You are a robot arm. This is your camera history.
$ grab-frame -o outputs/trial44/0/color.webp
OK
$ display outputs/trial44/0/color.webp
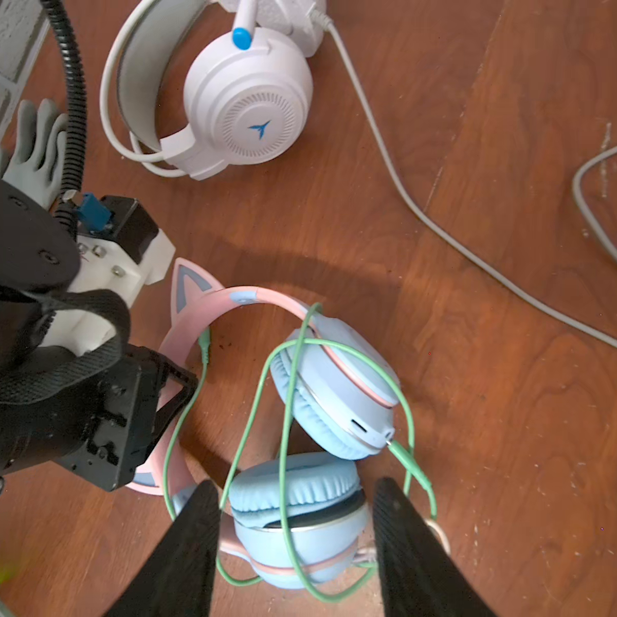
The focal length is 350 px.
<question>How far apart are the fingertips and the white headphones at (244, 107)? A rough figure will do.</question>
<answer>roughly 9 inches</answer>
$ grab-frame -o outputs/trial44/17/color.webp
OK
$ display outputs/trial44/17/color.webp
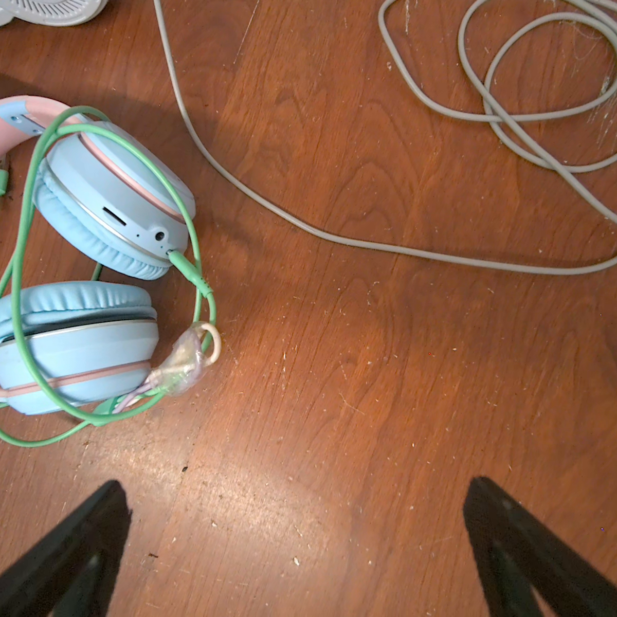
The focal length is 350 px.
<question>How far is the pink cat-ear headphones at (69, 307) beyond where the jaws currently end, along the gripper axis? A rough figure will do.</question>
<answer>roughly 3 inches</answer>
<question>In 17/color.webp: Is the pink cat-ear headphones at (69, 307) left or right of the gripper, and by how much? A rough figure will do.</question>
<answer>left 4 inches</answer>
